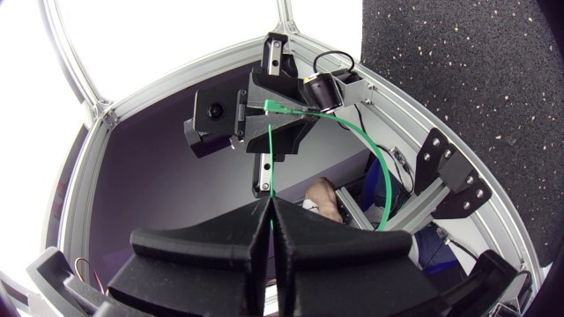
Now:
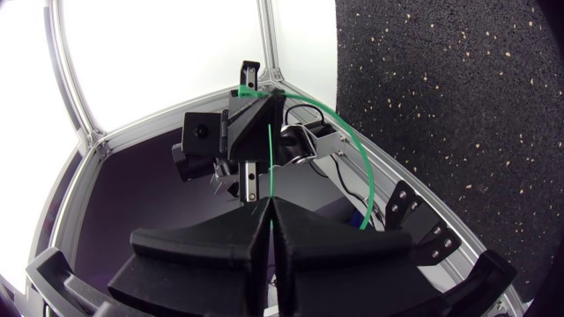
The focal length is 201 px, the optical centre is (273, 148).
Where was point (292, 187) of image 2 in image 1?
[304, 146]
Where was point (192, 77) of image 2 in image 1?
[202, 34]
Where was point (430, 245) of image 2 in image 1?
[463, 194]
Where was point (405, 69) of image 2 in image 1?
[436, 18]
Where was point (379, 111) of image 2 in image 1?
[409, 58]
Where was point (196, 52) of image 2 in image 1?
[205, 7]
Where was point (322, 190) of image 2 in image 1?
[335, 148]
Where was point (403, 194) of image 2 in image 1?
[436, 141]
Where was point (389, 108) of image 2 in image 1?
[419, 56]
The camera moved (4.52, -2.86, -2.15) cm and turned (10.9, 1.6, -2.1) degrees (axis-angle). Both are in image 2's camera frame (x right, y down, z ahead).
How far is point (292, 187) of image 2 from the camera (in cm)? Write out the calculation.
Same point in image 1: (304, 146)
Lens distortion: small
Without the rotation = (304, 146) rotated by (-10.9, -1.6, 2.1) degrees = (298, 186)
Disparity in x = 298 - 292 = 6 px, too small to triangulate
Estimated depth ≈ 163.0 cm
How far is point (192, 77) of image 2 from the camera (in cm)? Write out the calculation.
Same point in image 1: (202, 34)
Lens distortion: too large to triangulate
Estimated depth ≈ 64.0 cm
